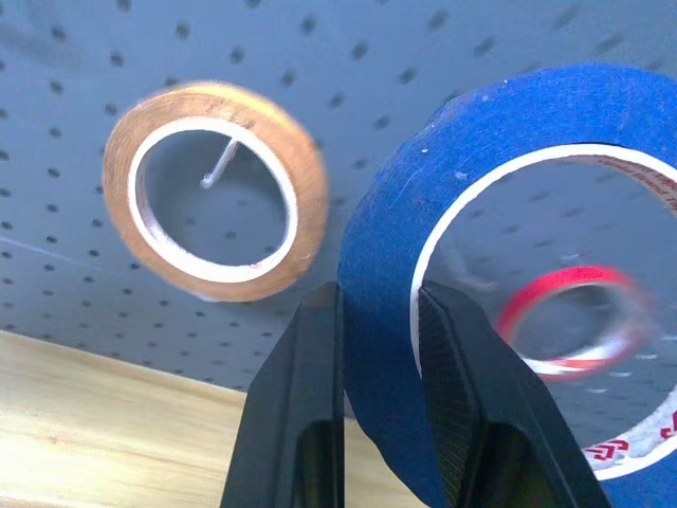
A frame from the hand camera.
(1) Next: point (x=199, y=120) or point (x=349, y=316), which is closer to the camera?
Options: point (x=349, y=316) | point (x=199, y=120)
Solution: point (x=349, y=316)
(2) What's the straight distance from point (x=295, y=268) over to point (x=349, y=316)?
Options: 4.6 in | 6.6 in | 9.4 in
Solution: 4.6 in
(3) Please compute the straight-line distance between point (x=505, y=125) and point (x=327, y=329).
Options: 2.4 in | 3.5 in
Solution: 2.4 in
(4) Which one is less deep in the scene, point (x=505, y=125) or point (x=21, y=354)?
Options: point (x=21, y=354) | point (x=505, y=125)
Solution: point (x=505, y=125)
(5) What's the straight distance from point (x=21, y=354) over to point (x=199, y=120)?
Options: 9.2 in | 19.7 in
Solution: 9.2 in
